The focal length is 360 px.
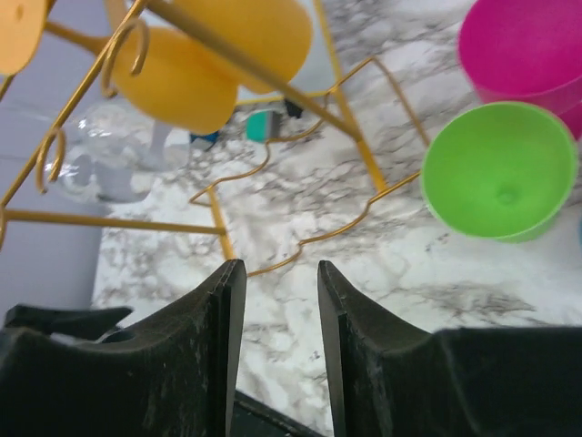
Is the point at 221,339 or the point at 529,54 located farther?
the point at 529,54

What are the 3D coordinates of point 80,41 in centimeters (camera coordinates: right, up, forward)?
(-14.9, 12.5, 24.6)

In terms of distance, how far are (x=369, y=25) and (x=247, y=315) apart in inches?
17.06

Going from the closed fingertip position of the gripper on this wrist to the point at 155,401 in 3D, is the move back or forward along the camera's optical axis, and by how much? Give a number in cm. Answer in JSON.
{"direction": "back", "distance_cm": 9.0}

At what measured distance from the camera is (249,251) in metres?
0.539

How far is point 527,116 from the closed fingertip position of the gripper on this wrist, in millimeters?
179

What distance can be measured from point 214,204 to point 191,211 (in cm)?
6.8

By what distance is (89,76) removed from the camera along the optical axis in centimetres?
17.4

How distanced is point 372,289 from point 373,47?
0.304 metres

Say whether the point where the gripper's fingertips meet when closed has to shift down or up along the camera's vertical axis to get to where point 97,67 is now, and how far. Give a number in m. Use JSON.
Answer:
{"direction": "up", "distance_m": 0.095}

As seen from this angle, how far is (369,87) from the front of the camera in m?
0.449

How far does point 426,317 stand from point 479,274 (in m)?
0.072

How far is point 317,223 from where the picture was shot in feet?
1.556

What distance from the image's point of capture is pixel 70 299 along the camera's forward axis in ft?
2.628

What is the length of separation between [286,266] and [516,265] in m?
0.274

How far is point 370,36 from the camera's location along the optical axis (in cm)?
45.5

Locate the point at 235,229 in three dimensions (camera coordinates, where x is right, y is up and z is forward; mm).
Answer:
(-90, -14, 559)

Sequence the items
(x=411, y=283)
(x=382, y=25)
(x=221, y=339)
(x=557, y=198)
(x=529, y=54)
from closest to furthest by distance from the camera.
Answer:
1. (x=221, y=339)
2. (x=557, y=198)
3. (x=529, y=54)
4. (x=411, y=283)
5. (x=382, y=25)

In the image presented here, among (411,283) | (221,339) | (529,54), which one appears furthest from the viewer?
(411,283)

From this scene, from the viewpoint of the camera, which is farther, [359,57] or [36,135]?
[36,135]

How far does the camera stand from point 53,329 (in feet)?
1.342

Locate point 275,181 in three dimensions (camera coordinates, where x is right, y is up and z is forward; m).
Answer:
(-0.026, 0.057, 0.522)

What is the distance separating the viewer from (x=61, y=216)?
1.074 feet

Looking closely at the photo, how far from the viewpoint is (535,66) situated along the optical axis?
0.919 ft

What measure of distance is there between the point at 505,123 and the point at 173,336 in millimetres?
243

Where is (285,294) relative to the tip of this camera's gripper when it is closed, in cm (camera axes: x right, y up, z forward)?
(-0.6, -8.2, 34.5)

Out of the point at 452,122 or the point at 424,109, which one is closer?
the point at 452,122
